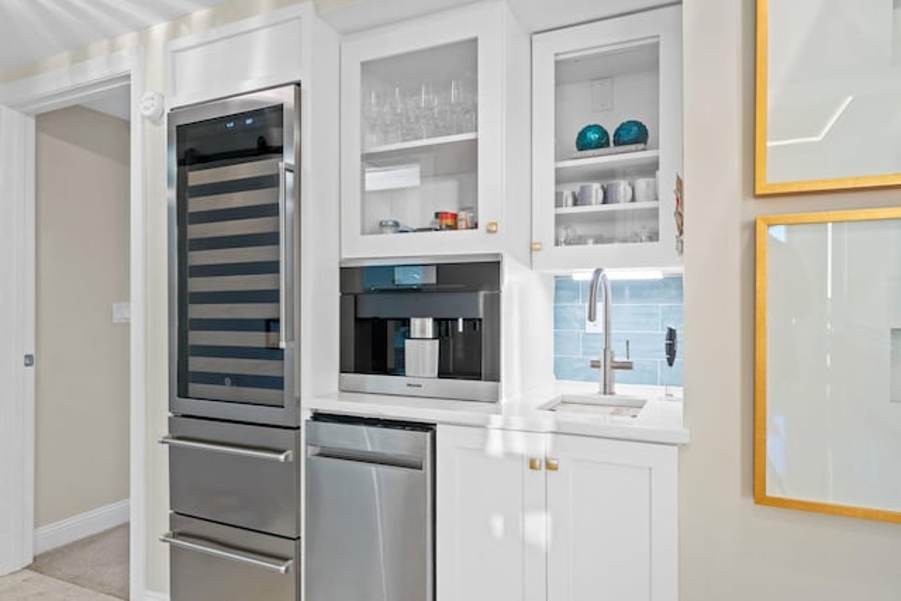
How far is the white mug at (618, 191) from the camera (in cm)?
203.7
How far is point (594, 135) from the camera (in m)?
2.082
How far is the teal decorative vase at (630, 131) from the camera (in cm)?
202.5
